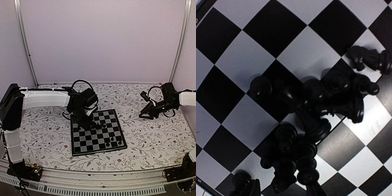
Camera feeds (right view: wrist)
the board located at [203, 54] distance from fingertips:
11 cm
